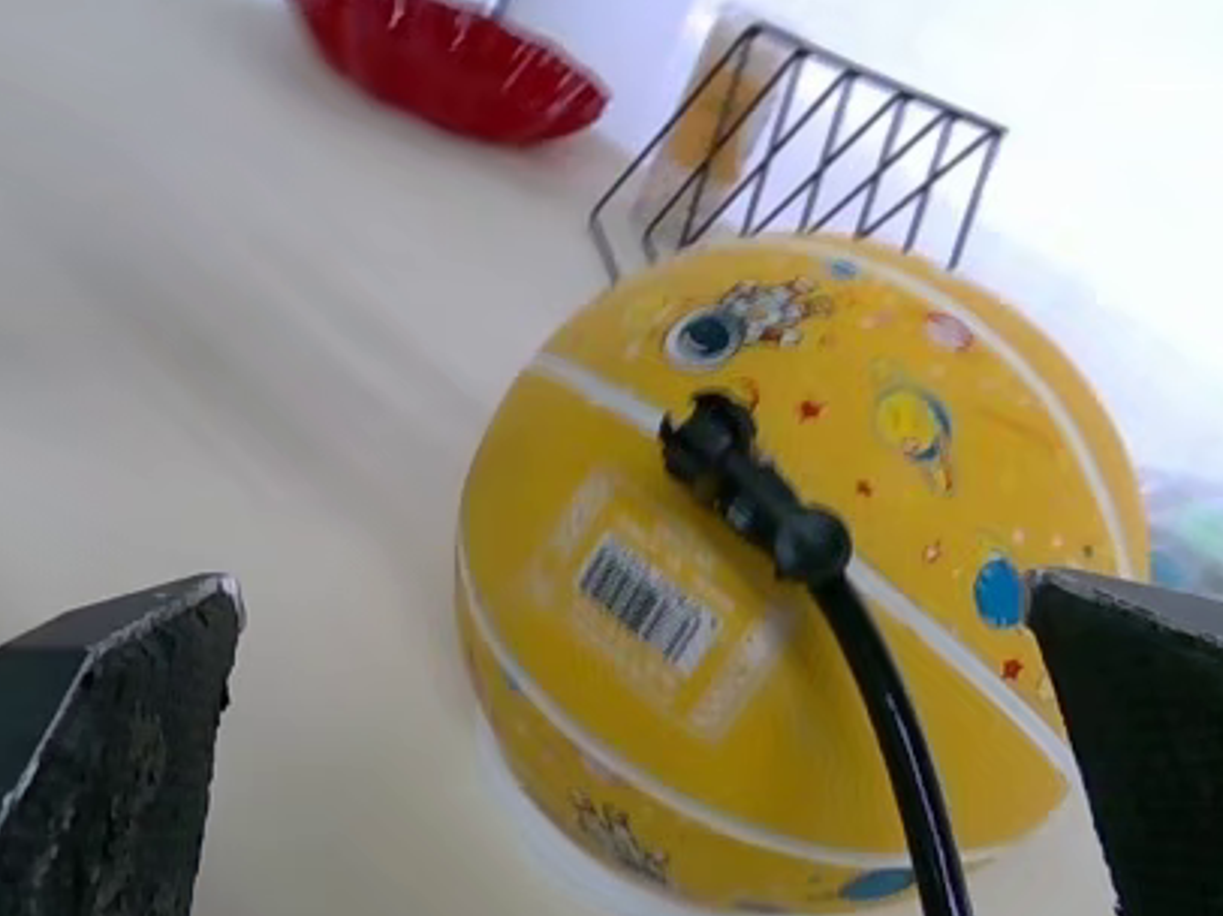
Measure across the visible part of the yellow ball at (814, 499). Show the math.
True size: about 15.4 cm
Opposite edges: (674, 892), (901, 256)
Size in the image = sqrt((901 - 674)^2 + (892 - 256)^2) = 675 px
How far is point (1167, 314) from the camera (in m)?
0.72
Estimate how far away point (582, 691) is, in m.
0.25
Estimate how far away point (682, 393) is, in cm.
24.7
